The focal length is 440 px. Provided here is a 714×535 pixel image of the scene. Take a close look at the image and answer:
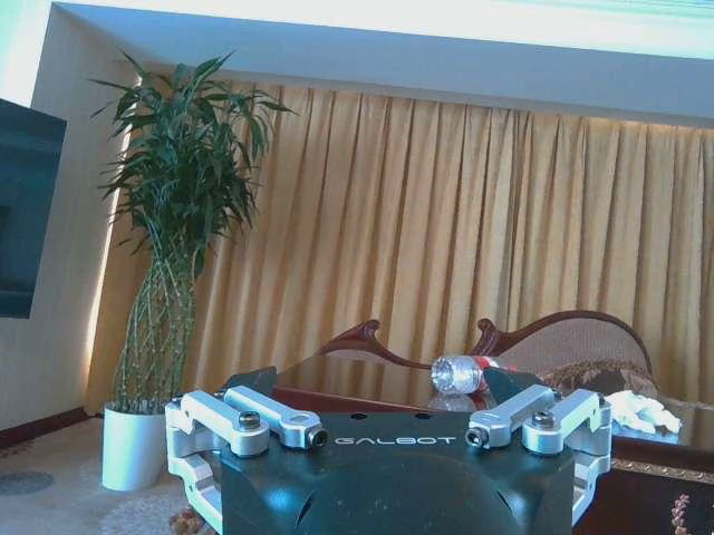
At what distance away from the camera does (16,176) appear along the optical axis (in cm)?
190.4

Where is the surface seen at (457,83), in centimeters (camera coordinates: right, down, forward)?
(55.7, -106.9, 246.1)

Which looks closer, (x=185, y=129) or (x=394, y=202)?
(x=185, y=129)

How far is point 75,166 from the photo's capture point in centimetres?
245.7

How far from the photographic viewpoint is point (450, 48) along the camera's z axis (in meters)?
2.119

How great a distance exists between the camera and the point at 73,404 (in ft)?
8.777

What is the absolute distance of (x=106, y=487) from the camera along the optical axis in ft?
6.336

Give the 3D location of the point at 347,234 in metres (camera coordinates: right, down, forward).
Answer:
(-0.073, -0.241, 2.781)

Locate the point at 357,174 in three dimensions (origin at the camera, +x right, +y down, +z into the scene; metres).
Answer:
(-0.009, -0.630, 2.811)

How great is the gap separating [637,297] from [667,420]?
2.386 meters

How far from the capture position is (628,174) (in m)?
2.740

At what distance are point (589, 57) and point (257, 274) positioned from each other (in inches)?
84.14

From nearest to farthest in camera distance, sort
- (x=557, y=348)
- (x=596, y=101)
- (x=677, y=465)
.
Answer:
(x=677, y=465) → (x=557, y=348) → (x=596, y=101)

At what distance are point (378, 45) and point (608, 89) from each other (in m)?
1.243

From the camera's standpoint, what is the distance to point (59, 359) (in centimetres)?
251.9

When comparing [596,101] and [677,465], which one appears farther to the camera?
[596,101]

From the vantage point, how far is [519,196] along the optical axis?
9.036 feet

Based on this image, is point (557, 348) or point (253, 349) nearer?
point (557, 348)

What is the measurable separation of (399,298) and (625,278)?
1383 millimetres

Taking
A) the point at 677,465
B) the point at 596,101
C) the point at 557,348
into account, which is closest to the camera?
the point at 677,465

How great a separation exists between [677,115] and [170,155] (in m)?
2.778

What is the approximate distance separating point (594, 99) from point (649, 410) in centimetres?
230.4

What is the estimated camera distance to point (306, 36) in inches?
85.95
